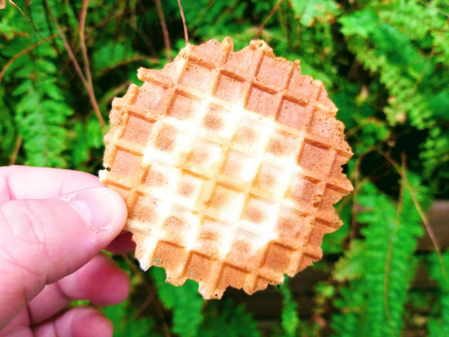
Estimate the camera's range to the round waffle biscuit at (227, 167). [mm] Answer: Maybe 100 mm.
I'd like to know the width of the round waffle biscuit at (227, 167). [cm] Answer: Maybe 6.8 cm.
